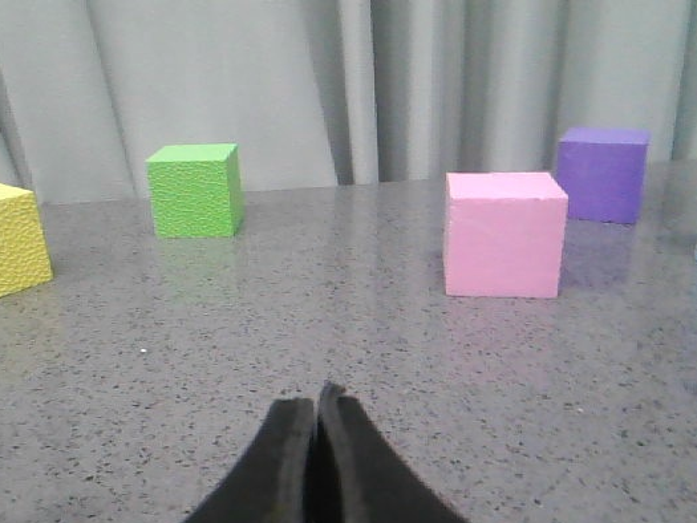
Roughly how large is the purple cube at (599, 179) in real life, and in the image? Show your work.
Real size ≈ 7.0 cm
Edge pixels: (596, 219), (605, 129)
Size in the image = √((605 - 596)² + (219 - 129)²) = 90 px
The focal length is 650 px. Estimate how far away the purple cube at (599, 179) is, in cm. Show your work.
Depth = focal length · real size / size in the image = 650 · 7.0 / 90 = 50.6 cm
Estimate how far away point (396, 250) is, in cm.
46.1
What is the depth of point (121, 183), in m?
0.618
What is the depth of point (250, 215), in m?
0.553
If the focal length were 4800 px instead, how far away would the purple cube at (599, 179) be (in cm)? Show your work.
Depth = focal length · real size / size in the image = 4800 · 7.0 / 90 = 373.3 cm
